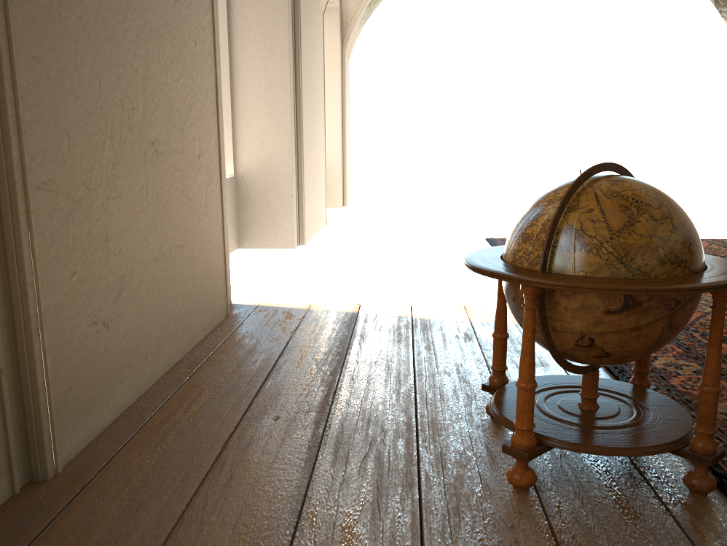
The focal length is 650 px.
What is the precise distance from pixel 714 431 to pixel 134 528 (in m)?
2.47

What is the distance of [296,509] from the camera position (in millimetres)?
2736

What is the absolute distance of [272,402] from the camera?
3931mm

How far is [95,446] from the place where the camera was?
3.34 m

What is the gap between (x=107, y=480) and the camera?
117 inches

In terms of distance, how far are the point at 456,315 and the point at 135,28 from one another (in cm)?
361

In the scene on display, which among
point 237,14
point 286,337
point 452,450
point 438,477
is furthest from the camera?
point 237,14

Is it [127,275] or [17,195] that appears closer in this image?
[17,195]

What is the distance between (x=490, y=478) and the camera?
3.00 m

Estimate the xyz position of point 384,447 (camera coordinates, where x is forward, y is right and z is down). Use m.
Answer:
(3.32, 0.11, 0.90)

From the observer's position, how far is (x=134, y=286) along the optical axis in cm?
396

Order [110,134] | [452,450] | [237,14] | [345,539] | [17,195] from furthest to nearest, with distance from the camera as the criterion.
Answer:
[237,14], [110,134], [452,450], [17,195], [345,539]

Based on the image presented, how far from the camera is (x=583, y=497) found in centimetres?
282

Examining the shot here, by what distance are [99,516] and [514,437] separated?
1.81 meters

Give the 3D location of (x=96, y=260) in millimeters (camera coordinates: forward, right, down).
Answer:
(3468, -1431, -66)

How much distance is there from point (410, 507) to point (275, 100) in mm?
8178

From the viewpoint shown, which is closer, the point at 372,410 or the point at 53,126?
the point at 53,126

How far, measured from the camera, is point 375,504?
2.77 metres

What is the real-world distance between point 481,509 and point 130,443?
1847 millimetres

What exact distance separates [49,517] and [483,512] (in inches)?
71.7

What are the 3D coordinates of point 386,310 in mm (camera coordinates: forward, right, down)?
(6244, 222, 360)

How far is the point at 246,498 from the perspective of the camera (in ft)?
9.26

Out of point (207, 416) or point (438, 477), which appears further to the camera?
point (207, 416)
